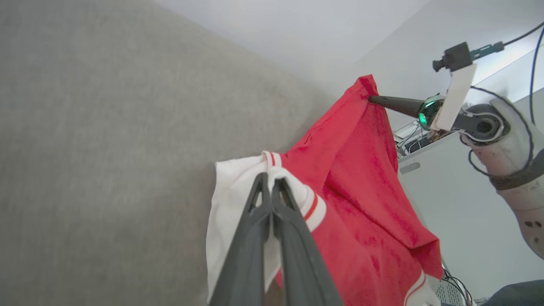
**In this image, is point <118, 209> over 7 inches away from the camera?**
no

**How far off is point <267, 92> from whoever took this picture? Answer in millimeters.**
272

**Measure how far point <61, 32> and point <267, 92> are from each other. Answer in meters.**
0.20

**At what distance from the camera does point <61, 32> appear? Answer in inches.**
6

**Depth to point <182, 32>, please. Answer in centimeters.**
23

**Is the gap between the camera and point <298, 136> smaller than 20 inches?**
yes

